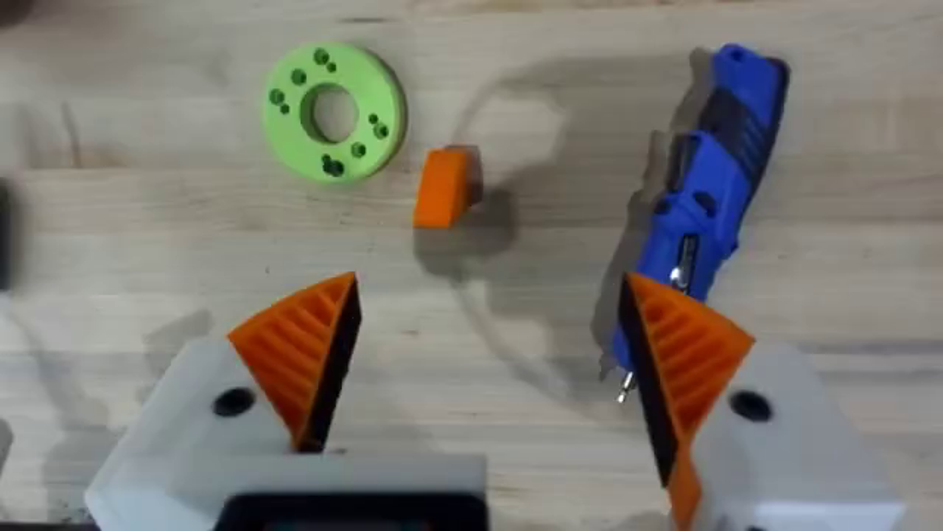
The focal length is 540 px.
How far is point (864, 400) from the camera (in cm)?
36.7
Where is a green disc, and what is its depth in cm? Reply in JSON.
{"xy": [335, 114], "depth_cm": 35.4}
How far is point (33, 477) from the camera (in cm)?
43.5
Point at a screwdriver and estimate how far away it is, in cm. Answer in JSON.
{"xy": [707, 176], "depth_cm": 31.0}
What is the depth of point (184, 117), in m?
0.365
